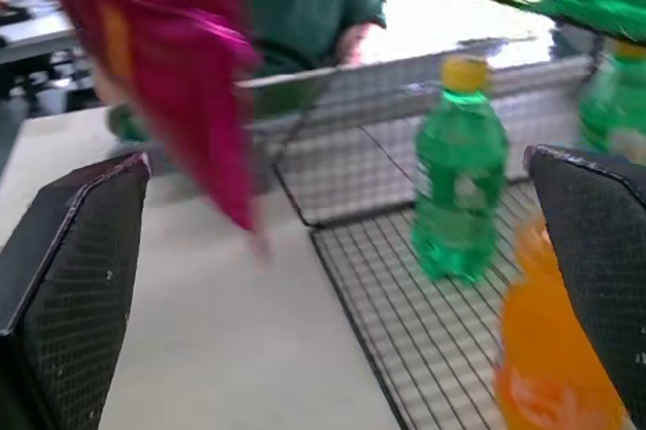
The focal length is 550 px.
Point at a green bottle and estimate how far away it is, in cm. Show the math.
Pixel: (462, 140)
Opposite edges: (418, 167), (503, 171)
Size in the image = √((503 - 418)² + (171 - 167)²) = 85 px
Actual size ≈ 5.2 cm
Depth = focal length · actual size / size in the image = 550 · 5.2 / 85 = 33.6 cm
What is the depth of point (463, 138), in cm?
33.5
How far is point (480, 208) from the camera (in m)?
0.347
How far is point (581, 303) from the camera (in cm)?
8.5
